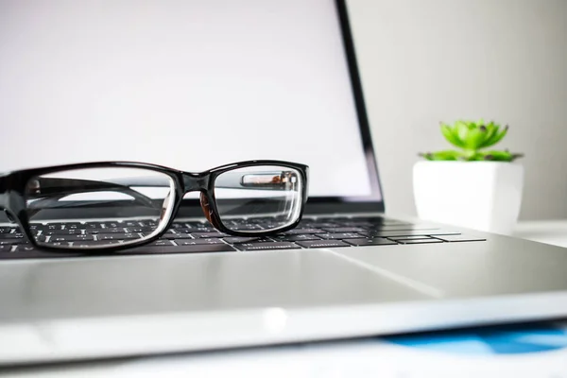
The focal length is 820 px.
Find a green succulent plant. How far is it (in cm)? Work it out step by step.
Location: (472, 142)
Opposite edges: (420, 154), (521, 154)
Span in pixels = 521 - 420 = 101 px
Actual span ~ 7.4 cm
Depth = focal length * actual span / span in pixels = 820 * 7.4 / 101 = 60.1 cm
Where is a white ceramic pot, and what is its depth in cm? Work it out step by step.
Location: (470, 194)
Opposite edges: (414, 187), (521, 199)
Span in pixels = sqrt((521 - 414)**2 + (199 - 187)**2) = 108 px
Actual span ~ 7.7 cm
Depth = focal length * actual span / span in pixels = 820 * 7.7 / 108 = 58.5 cm
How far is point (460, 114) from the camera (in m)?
0.734
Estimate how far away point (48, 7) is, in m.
0.556
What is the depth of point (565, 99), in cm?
76.9
